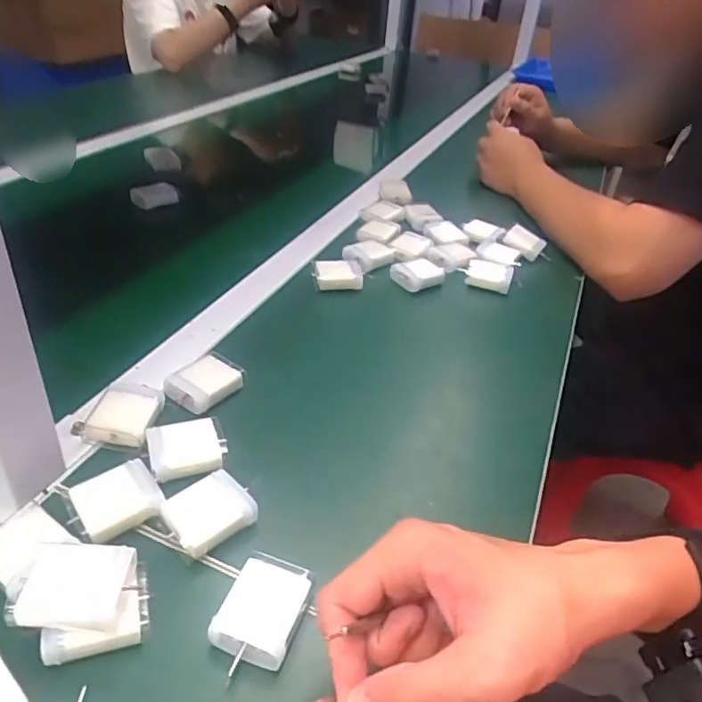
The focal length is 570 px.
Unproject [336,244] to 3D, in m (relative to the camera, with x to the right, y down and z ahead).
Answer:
(-0.017, -0.127, 0.673)

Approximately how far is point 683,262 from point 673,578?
0.479 meters

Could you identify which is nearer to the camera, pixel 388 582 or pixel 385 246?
pixel 388 582

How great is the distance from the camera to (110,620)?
28.0cm

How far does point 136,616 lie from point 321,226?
0.538 meters

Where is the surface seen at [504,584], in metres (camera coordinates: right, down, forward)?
(0.066, 0.100, 0.241)

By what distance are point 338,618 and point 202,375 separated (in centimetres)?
25.1

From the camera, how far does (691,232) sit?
0.616 metres

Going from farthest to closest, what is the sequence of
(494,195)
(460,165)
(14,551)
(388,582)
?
(460,165)
(494,195)
(14,551)
(388,582)

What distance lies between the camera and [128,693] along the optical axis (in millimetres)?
278

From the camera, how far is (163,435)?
1.292ft

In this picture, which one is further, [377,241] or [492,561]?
[377,241]

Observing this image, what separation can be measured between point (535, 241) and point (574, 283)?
0.231 feet

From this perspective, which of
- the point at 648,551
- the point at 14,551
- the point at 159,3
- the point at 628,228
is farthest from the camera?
the point at 159,3

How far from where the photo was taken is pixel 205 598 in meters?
0.323

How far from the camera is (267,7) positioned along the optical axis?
1.943 metres

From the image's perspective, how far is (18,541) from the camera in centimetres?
32.5

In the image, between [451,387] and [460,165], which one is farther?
[460,165]

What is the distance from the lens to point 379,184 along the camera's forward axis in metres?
0.857

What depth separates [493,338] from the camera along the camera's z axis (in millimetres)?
717

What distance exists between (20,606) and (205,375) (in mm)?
206

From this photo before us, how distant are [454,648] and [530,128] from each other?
2.883 ft

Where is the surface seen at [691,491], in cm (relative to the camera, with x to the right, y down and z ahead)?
(57.6, 23.7, 95.7)
